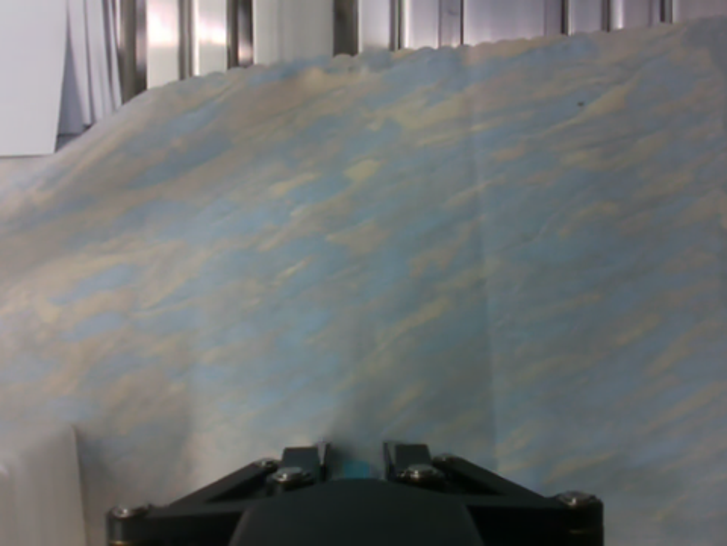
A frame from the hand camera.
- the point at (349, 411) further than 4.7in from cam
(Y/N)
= Y.
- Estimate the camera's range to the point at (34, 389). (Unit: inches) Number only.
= 10.3
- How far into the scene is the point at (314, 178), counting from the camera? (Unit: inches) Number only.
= 10.2
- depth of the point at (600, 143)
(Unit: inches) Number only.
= 10.2
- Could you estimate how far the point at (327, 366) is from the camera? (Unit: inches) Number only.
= 10.3
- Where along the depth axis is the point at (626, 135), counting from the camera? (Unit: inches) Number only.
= 10.2
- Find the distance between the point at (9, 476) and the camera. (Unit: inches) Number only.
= 8.6
